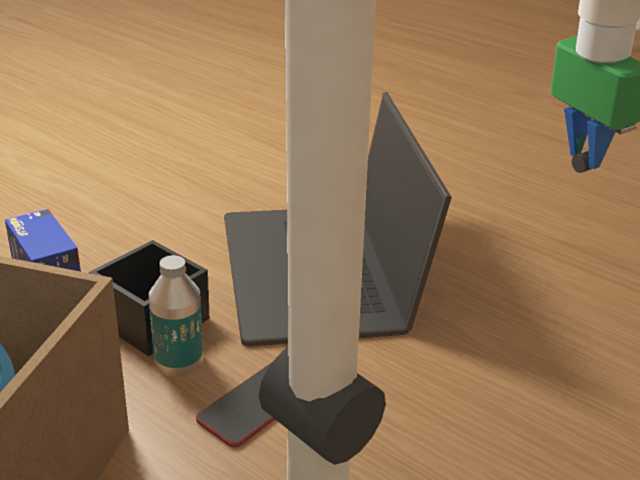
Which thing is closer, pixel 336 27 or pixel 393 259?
pixel 336 27

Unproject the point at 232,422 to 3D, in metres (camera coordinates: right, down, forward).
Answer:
(-0.105, 0.218, 0.990)

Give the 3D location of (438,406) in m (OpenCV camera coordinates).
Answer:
(0.149, 0.209, 1.040)

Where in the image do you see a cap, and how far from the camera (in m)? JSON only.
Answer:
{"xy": [581, 162], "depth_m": 0.937}

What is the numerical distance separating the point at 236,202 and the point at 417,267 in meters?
0.45

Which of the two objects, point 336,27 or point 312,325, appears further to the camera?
point 312,325

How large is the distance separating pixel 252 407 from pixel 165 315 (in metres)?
0.15

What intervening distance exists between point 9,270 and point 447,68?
1431mm

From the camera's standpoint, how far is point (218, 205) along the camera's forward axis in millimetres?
1446

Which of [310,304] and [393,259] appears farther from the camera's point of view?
[393,259]

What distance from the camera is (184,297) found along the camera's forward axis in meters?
1.01

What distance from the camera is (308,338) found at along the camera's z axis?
2.224ft

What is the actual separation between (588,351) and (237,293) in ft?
1.64

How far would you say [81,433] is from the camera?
2.819ft

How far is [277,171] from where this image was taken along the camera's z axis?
156.3 centimetres

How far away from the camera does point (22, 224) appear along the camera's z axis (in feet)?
4.06

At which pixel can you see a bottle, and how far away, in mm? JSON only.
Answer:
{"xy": [176, 320], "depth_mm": 1018}

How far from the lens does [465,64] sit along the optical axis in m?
2.10

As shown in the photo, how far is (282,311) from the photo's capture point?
1174mm
